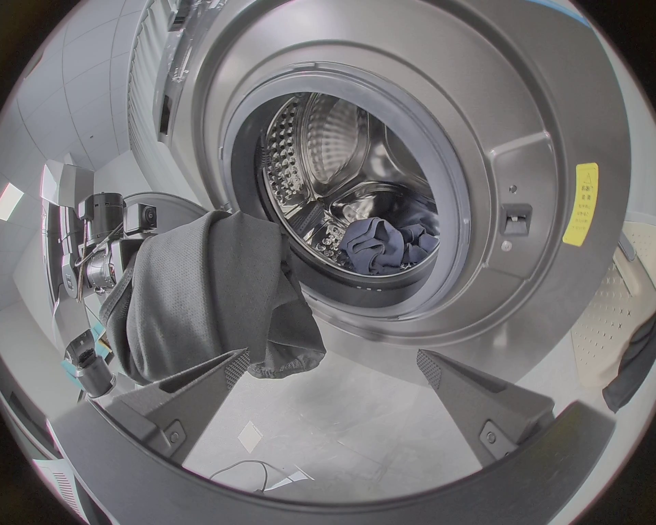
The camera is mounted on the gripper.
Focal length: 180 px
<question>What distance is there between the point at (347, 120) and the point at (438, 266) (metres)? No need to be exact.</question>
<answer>0.39 metres</answer>
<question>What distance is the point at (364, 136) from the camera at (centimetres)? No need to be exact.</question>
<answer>34 centimetres or so.</answer>
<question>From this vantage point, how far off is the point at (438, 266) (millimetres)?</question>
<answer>Looks like 140 millimetres.</answer>
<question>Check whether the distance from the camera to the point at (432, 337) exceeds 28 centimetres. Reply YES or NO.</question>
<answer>NO.</answer>
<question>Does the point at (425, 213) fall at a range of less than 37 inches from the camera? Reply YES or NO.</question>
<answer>YES.</answer>
